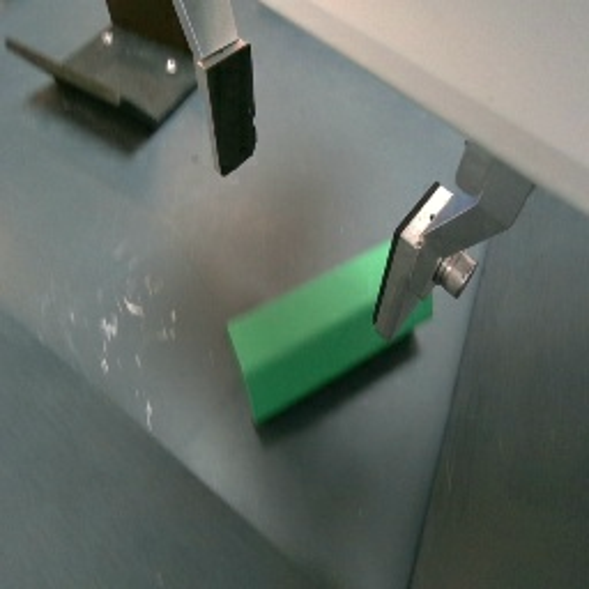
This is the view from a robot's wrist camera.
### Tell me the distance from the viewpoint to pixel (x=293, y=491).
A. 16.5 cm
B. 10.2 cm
A

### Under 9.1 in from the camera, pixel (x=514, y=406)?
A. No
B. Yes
B

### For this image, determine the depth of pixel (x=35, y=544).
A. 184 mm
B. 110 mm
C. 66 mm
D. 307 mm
B

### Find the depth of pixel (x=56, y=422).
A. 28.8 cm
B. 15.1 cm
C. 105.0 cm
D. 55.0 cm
B

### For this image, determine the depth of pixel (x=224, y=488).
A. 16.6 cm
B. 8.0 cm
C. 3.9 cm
A

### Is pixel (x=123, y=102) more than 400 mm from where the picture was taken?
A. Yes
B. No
B

